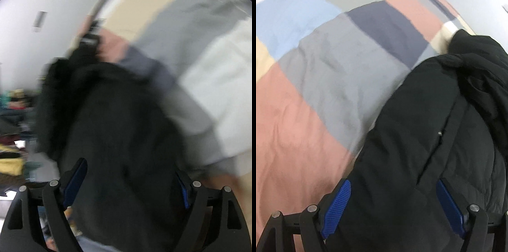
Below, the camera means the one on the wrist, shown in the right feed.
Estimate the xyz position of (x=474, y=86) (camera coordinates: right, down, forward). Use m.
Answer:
(0.183, -0.088, 0.229)

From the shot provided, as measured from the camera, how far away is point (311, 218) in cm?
5.8

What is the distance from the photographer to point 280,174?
0.116 metres

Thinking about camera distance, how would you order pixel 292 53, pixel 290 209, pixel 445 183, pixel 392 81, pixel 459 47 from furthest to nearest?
pixel 459 47
pixel 392 81
pixel 292 53
pixel 290 209
pixel 445 183

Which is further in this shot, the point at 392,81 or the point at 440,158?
the point at 392,81

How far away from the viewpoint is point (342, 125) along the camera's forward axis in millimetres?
161

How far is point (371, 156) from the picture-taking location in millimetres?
142

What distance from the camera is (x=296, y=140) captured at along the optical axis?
5.29 inches

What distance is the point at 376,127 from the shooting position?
14.7 centimetres

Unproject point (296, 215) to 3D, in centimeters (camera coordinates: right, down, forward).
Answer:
(-5.7, 5.5, 6.3)

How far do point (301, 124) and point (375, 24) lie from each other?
22.2 centimetres

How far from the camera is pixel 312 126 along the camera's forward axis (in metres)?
0.146

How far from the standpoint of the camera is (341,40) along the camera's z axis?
0.594 ft

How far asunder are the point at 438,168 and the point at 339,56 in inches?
8.03

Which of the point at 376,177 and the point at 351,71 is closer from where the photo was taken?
the point at 376,177

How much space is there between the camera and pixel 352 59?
184mm

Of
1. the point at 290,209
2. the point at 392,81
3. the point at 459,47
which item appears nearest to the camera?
the point at 290,209

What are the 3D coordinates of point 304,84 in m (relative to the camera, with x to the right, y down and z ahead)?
(-0.096, -0.054, 0.150)

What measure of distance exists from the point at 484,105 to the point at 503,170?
0.227 meters

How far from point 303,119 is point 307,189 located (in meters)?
0.080

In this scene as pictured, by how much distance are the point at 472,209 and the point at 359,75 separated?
7.59 inches

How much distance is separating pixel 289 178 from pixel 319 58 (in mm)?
155

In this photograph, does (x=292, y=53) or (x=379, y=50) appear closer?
(x=292, y=53)
